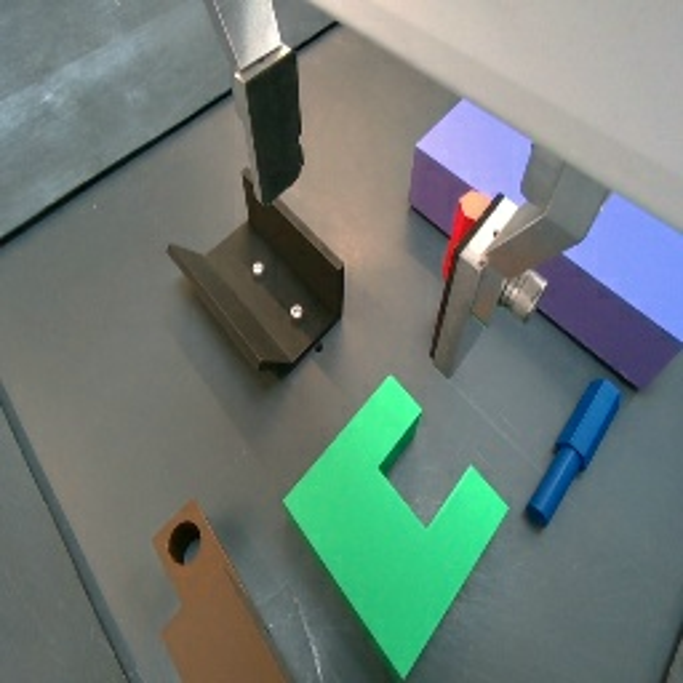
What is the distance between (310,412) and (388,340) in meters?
0.079

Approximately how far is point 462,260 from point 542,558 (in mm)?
226

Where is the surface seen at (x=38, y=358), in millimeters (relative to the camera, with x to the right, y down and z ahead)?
(-240, 11, 335)

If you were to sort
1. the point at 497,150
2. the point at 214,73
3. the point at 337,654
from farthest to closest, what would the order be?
the point at 214,73, the point at 497,150, the point at 337,654

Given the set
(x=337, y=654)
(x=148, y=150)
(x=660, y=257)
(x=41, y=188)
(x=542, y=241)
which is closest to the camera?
(x=542, y=241)

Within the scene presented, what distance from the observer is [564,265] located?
31.6 cm

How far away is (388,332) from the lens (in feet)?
1.138

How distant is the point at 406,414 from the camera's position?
0.281 metres

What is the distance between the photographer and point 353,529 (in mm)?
249

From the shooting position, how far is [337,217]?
15.88 inches

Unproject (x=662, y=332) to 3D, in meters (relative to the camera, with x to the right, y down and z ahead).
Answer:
(0.226, -0.005, 0.284)

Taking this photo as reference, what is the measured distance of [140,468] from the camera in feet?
0.972

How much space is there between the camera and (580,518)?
0.923ft

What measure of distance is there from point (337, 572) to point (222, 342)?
0.558 ft

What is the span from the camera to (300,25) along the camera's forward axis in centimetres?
52.8

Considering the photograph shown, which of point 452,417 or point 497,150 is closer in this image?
point 452,417

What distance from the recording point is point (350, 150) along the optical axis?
0.447 metres

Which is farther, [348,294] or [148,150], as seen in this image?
[148,150]

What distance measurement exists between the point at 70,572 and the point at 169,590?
0.203 feet

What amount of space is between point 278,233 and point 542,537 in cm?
26.3

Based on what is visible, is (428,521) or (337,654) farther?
(428,521)

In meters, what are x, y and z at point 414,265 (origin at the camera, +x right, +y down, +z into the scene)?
(0.073, -0.051, 0.378)

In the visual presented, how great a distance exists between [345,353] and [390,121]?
0.240 m
